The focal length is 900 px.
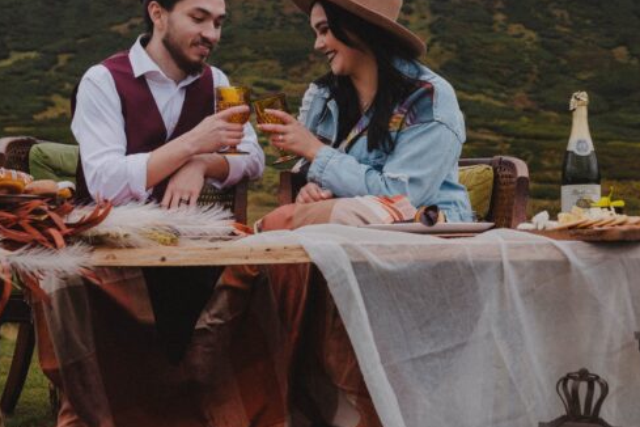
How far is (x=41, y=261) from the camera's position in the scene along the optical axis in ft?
7.36

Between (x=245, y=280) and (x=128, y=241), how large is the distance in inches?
30.0

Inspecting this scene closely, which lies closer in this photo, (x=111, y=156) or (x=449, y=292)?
(x=449, y=292)

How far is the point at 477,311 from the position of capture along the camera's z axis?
258cm

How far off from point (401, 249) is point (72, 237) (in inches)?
34.4

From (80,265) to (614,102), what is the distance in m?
51.4

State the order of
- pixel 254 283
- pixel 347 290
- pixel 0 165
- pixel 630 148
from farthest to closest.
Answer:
pixel 630 148 > pixel 0 165 > pixel 254 283 > pixel 347 290

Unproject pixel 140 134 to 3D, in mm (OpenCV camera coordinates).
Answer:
(-662, -293, 3393)

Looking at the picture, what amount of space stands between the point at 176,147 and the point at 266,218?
16.9 inches

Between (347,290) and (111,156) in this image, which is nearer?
(347,290)

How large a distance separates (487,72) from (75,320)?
165 ft

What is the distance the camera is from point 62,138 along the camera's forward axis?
2923cm

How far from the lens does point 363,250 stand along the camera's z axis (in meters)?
2.46

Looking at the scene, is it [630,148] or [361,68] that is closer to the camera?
[361,68]

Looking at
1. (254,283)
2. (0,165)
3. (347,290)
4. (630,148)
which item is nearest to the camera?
(347,290)

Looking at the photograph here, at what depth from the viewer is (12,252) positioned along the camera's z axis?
2255 millimetres

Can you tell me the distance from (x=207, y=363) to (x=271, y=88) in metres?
33.4

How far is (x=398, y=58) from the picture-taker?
3.44 metres

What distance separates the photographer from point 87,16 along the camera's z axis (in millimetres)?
62659

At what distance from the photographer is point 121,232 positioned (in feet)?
7.82

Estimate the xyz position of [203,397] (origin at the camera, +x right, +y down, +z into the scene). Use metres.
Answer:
(-0.42, 0.66, 3.25)

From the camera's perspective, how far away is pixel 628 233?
2.42 metres

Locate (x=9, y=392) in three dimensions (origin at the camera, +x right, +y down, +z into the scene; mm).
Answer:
(-1393, 806, 4126)
